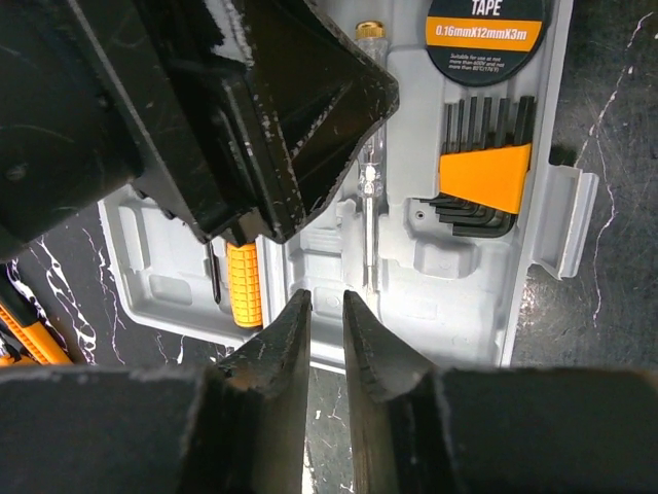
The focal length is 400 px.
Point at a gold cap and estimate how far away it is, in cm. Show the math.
Location: (371, 28)
Opposite edges: (356, 30), (384, 28)
Size in the image = sqrt((384 - 356)^2 + (30 - 28)^2) = 28 px
Actual size ≈ 1.2 cm
Depth = focal length * actual size / size in the image = 400 * 1.2 / 28 = 17.1 cm
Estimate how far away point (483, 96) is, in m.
0.16
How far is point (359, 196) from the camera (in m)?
0.20
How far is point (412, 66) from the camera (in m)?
0.17
